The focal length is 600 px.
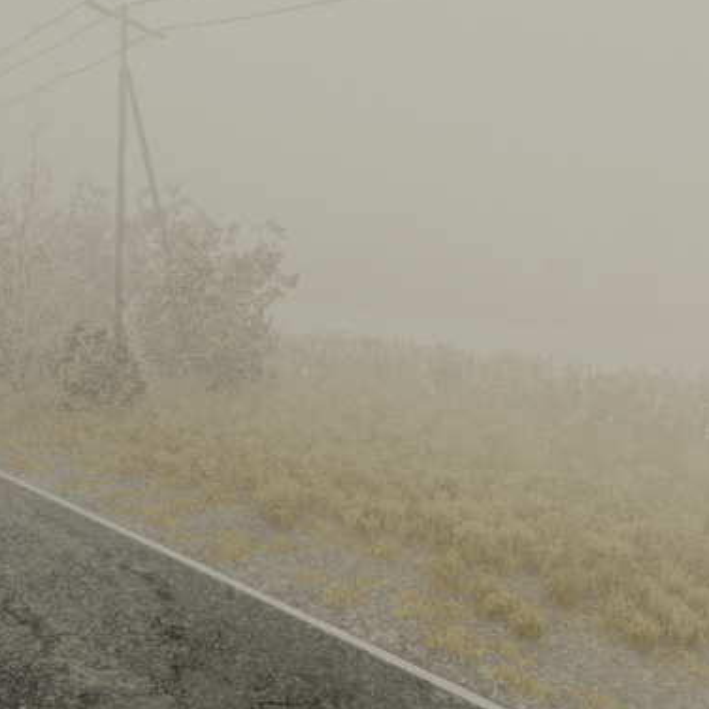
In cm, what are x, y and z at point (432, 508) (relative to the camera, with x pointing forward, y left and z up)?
(1022, -124, -260)

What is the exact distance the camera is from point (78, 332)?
16382 mm

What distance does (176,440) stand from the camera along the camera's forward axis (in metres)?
14.0

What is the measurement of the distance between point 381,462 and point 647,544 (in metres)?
5.17

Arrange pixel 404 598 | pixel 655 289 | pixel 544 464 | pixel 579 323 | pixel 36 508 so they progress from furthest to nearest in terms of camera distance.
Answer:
pixel 655 289, pixel 579 323, pixel 544 464, pixel 36 508, pixel 404 598

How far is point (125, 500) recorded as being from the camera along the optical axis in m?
10.9

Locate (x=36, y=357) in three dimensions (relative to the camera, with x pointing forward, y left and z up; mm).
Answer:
(19056, 10751, -113)

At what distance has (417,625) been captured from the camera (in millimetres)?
7758

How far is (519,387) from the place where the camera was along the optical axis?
22073 millimetres

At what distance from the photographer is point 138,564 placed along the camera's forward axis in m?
8.23

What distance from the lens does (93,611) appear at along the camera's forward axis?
22.7 ft

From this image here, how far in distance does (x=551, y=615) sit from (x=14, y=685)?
261 inches

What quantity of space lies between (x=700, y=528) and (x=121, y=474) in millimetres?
10734

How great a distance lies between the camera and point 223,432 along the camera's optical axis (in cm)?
1568

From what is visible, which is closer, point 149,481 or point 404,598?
point 404,598

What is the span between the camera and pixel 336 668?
644cm

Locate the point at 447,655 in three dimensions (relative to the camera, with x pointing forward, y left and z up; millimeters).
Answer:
(7191, -1073, -3600)

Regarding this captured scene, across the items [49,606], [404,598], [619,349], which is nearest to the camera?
[49,606]

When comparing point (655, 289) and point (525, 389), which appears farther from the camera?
point (655, 289)

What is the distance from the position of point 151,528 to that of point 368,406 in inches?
377

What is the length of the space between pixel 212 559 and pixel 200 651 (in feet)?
8.38

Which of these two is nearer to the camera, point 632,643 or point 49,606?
point 49,606
